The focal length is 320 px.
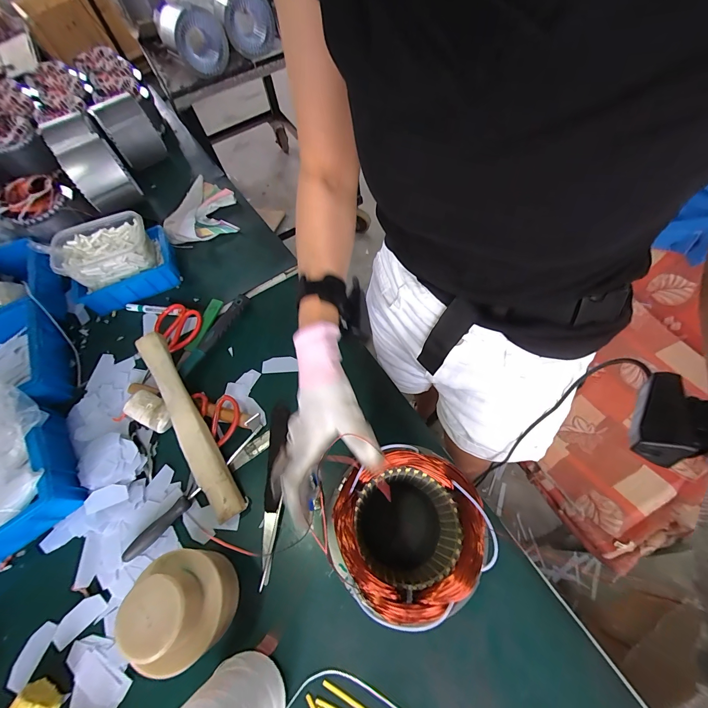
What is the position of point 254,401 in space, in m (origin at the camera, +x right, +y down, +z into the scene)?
(-0.170, 0.080, 0.551)

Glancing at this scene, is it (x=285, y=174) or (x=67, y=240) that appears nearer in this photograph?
(x=67, y=240)

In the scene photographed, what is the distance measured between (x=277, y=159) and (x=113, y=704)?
2.31 metres

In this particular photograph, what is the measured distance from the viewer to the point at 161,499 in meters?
0.49

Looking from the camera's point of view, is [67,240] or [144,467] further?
[67,240]

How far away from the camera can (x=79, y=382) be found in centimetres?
59.2

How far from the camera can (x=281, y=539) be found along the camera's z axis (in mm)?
450

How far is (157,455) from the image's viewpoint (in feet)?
1.70

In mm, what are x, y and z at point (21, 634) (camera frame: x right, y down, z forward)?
(-435, 368, 422)

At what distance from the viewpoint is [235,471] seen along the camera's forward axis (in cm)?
49.9

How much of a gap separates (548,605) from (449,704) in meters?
0.16

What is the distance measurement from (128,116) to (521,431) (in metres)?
1.18

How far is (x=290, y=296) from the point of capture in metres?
0.66

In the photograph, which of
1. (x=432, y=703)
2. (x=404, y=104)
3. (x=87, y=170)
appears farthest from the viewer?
(x=87, y=170)

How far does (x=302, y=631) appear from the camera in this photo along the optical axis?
403mm

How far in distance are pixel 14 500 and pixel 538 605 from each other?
2.203ft

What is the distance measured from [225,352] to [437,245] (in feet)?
1.52

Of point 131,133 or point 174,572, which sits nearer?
point 174,572

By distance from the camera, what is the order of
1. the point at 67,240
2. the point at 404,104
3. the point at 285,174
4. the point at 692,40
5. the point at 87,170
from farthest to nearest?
the point at 285,174 > the point at 87,170 > the point at 67,240 > the point at 404,104 > the point at 692,40

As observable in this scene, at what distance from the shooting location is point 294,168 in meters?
1.99

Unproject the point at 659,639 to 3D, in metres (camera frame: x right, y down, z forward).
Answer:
(0.603, 0.562, 0.636)

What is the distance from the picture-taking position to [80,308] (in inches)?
25.54

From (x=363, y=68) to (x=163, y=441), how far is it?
1.831ft
